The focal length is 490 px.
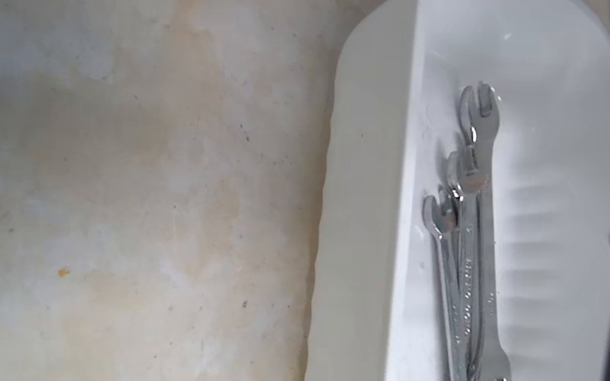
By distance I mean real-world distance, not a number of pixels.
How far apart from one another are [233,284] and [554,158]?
0.19 metres

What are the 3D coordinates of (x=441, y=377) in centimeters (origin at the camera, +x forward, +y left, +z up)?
(25.5, -7.3, -9.5)

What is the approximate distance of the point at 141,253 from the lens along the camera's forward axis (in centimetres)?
17.9

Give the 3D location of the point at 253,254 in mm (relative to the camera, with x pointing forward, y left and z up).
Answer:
(204, 21, -26)

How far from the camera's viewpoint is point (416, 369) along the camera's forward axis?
0.809 feet

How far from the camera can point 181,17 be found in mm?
198

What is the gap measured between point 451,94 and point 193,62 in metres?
0.15

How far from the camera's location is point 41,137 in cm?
16.6

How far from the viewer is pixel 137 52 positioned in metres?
0.19

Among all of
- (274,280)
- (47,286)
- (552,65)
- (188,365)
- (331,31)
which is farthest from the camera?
(552,65)

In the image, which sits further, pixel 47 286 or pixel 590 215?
pixel 590 215

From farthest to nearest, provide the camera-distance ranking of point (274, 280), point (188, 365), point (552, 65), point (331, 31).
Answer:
point (552, 65), point (331, 31), point (274, 280), point (188, 365)

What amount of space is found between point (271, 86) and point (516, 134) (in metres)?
0.15

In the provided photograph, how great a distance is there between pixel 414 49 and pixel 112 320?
136 millimetres

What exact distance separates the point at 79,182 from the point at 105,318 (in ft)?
0.15

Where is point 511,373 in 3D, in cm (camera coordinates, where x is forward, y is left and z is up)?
(26.7, -11.6, -9.7)

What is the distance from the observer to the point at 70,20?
176 millimetres

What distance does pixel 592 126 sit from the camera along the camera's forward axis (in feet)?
0.84

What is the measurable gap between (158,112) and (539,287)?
212mm

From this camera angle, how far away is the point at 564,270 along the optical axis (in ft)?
0.84

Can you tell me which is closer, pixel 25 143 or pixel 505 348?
pixel 25 143

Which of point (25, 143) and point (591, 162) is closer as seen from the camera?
point (25, 143)

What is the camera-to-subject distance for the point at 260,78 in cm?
21.4
